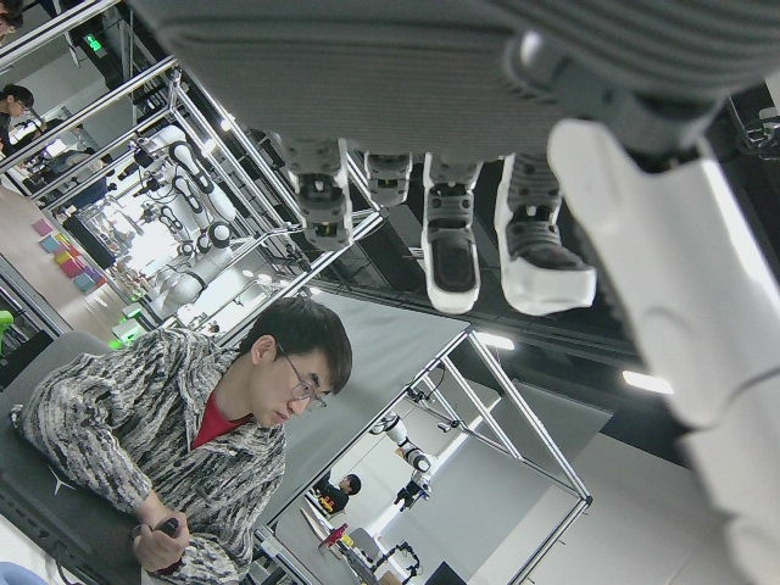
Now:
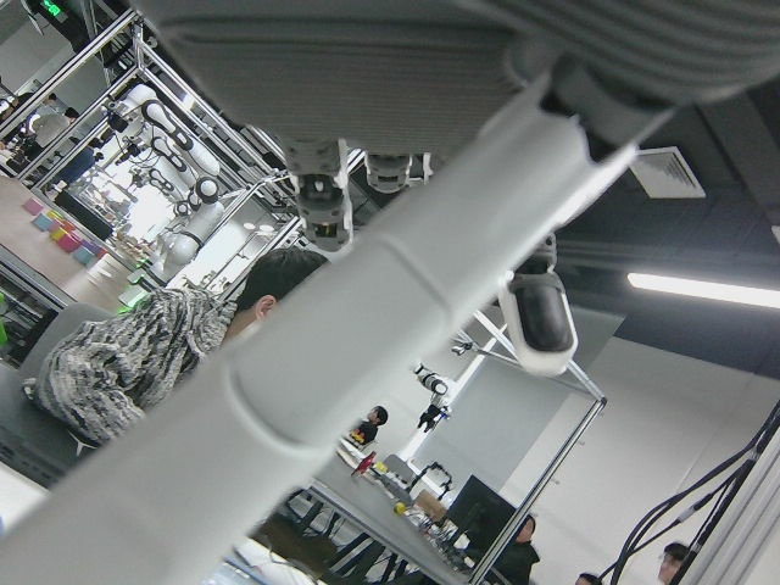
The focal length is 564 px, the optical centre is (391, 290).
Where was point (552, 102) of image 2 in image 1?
on the gripper
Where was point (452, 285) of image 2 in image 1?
moved
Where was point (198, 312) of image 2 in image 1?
[196, 356]
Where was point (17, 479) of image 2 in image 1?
out of view
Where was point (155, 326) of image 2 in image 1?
[153, 365]
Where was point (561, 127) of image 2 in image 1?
moved
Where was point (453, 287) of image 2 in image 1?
moved
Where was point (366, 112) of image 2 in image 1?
on the gripper
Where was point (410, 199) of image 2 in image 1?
moved
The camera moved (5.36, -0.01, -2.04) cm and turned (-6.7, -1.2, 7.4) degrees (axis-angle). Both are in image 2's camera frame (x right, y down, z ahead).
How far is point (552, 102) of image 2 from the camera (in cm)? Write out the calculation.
Match in image 1: it moves with the camera, so can't triangulate
Depth by eye ≈ 6.9 cm
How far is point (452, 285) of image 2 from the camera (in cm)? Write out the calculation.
Match in image 1: it moved, so can't triangulate
Depth by eye ≈ 6.2 cm
